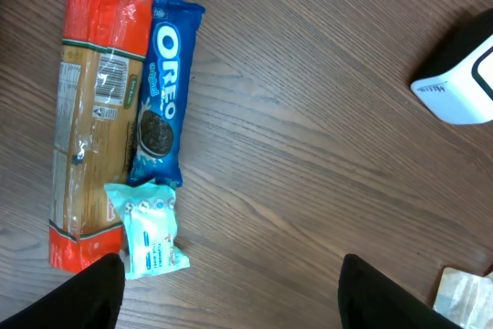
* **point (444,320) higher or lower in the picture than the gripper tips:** lower
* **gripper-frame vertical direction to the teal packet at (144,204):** down
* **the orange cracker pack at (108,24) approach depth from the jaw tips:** 21.6 centimeters
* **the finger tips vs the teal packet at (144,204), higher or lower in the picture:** lower
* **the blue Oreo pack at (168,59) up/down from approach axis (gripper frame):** 3.8 centimeters up
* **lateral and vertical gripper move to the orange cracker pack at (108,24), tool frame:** 10.4 centimeters left, then 6.9 centimeters up
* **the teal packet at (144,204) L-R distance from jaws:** 8.4 centimeters left
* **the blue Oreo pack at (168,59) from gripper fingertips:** 23.9 centimeters
